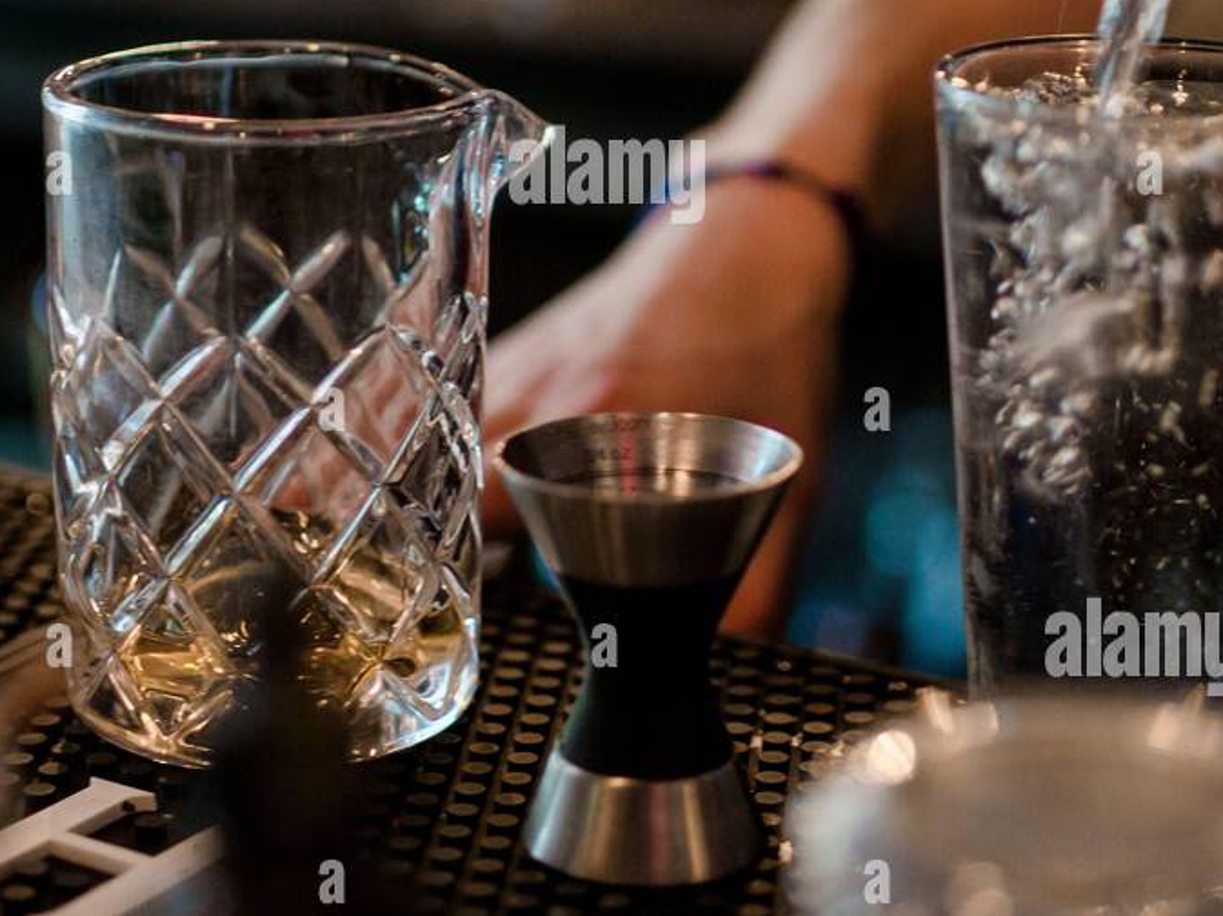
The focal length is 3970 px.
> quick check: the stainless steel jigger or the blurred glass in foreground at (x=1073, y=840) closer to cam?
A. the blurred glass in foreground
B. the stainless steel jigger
A
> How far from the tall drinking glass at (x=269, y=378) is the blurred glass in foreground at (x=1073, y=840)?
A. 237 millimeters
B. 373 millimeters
A
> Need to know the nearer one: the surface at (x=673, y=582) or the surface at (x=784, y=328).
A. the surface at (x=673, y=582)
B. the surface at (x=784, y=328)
A
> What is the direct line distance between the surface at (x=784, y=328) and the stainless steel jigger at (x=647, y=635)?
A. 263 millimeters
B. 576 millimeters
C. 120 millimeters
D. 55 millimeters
A
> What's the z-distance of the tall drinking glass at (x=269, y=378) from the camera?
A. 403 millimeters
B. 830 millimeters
B
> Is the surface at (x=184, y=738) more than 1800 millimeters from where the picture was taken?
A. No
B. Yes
A
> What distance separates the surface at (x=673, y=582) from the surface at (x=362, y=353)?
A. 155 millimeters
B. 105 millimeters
B
